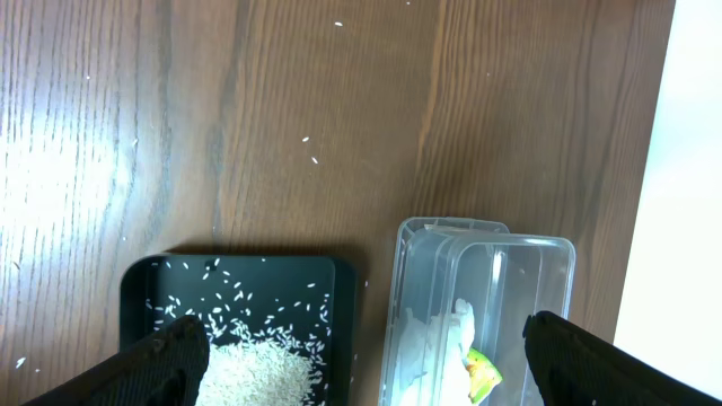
From the fingertips, the distance to the black tray at (274,276) comes to 26.8 cm.
